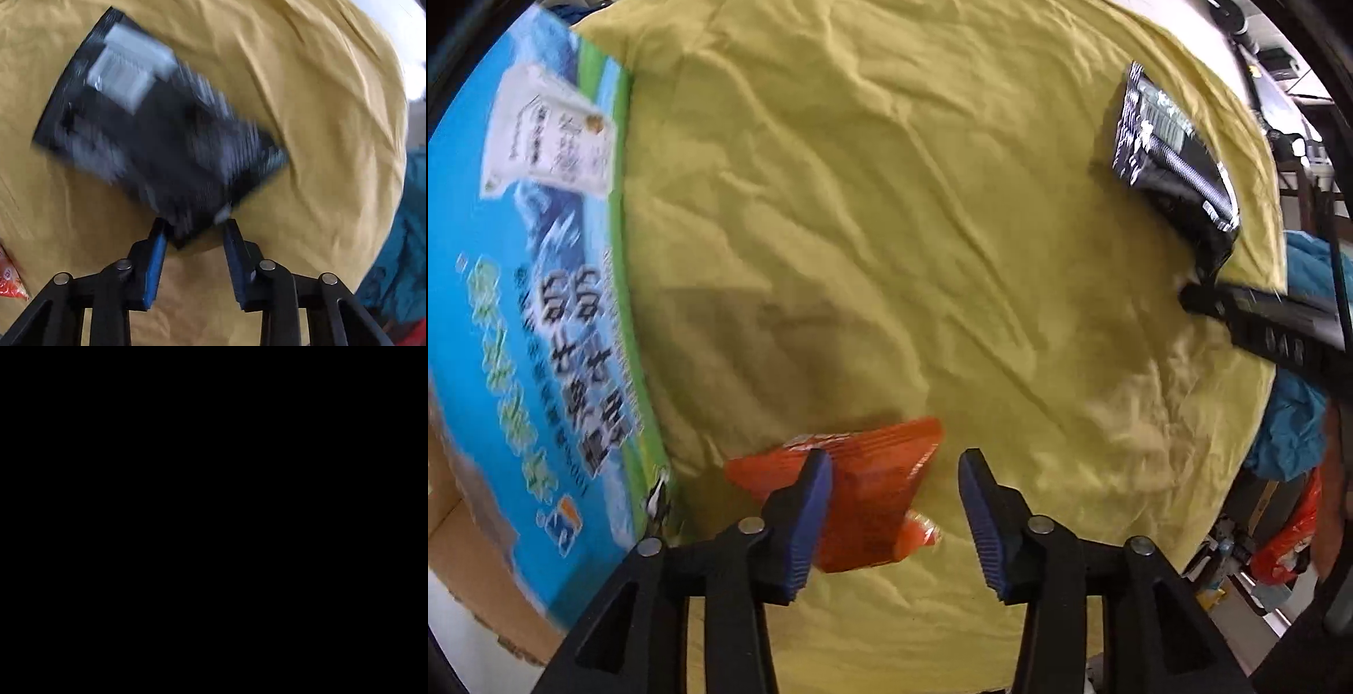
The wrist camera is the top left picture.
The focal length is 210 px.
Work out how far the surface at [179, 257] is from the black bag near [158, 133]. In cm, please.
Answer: The distance is about 7.0 cm.
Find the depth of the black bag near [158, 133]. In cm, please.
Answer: It's about 8.7 cm away.
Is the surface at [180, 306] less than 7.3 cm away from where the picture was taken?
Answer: no
